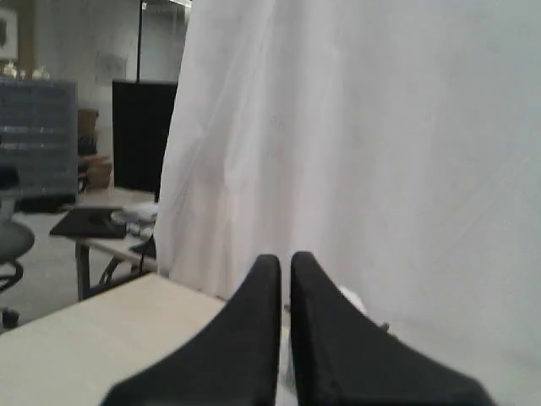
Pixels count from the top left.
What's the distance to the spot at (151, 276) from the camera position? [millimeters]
The z-distance from the camera to the spot at (151, 276) is 1137 mm.
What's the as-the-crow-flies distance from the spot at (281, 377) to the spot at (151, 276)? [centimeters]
The Euclidean distance from the spot at (281, 377) to the spot at (151, 276) measures 50.5 cm.
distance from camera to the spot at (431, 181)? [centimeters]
The spot at (431, 181) sits 77.1 cm from the camera.
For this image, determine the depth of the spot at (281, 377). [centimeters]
The depth of the spot at (281, 377) is 78.3 cm.
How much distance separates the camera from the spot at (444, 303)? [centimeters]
From the lens, the spot at (444, 303) is about 78.9 cm away.
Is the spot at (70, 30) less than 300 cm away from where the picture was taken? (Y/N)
N.
